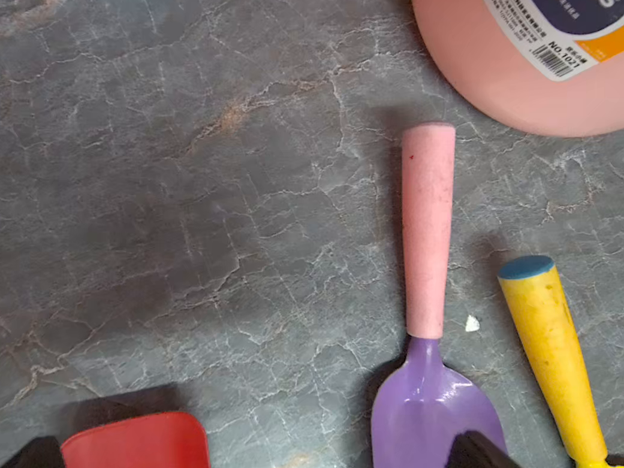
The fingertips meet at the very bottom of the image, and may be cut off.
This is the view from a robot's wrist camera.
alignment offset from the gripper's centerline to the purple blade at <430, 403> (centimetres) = right: 9.0, down: 8.2
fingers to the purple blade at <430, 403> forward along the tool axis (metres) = 0.084
